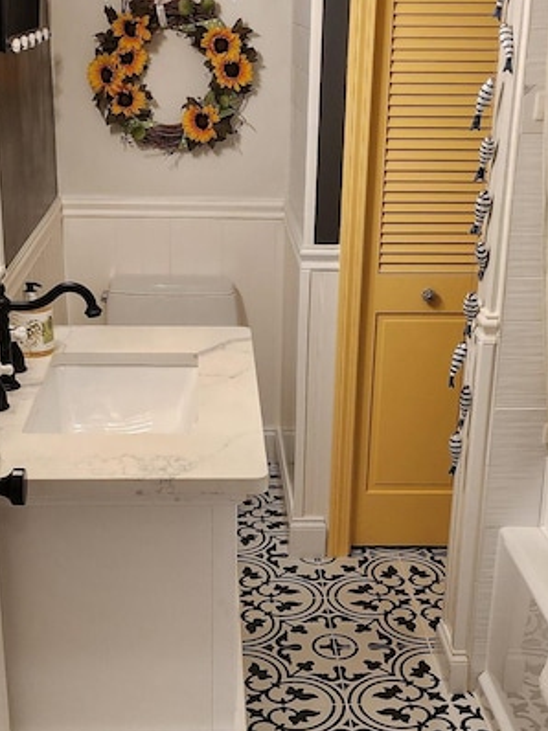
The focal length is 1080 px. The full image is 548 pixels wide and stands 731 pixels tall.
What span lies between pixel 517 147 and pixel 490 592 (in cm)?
107

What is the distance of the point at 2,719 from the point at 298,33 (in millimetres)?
2321

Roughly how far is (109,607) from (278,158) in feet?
7.32

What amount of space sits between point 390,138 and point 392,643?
1.41 meters

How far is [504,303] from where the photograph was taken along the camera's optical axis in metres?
2.41

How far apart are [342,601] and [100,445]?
4.85 feet

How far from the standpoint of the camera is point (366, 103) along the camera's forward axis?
3014 mm

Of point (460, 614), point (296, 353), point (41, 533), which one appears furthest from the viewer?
point (296, 353)

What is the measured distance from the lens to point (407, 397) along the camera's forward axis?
3.34 metres

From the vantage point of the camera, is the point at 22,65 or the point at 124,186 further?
the point at 124,186

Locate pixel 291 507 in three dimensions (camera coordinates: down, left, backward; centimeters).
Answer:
(46, -6, -349)

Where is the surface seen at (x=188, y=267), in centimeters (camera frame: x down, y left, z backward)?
(-35, 31, -388)

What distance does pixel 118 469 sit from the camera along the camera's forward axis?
1806 millimetres

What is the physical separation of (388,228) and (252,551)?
3.62ft

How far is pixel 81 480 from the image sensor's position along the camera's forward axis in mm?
1776

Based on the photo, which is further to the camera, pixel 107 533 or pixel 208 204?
pixel 208 204

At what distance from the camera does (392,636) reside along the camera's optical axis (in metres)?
2.99

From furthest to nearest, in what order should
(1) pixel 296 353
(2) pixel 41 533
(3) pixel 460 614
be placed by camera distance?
(1) pixel 296 353 → (3) pixel 460 614 → (2) pixel 41 533

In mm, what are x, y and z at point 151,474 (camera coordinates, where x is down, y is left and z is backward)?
(183, 204, -1792)

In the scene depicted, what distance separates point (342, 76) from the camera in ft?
10.1

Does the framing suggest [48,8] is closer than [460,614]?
No

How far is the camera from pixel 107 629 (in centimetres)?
193

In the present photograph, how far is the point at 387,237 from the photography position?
3180 mm
